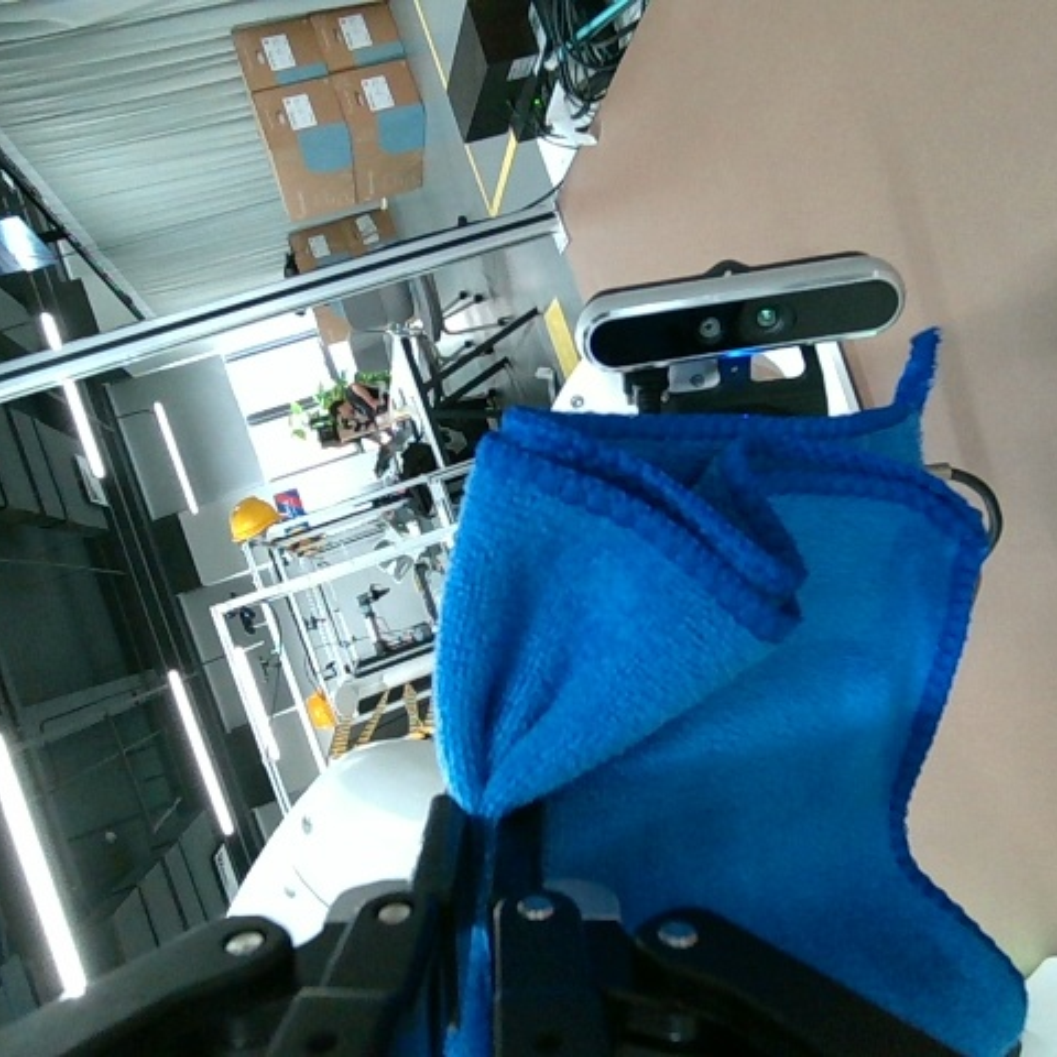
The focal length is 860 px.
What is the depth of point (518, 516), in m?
0.145
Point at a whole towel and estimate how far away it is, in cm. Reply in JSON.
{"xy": [705, 626], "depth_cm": 14.1}
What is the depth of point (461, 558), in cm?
14.8
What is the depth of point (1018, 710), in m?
0.666
